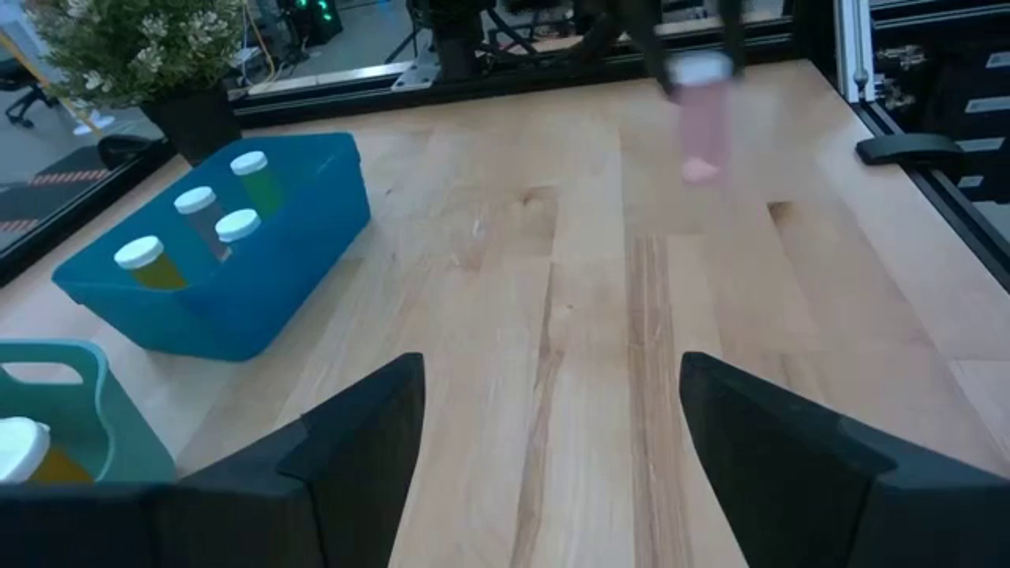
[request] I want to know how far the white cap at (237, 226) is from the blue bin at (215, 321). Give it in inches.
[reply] 2.5 in
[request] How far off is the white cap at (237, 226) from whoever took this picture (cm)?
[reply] 31.5 cm
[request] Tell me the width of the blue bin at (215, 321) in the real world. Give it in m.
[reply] 0.190 m
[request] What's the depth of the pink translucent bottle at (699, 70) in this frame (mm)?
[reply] 241 mm
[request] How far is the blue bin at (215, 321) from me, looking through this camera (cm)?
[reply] 28.6 cm
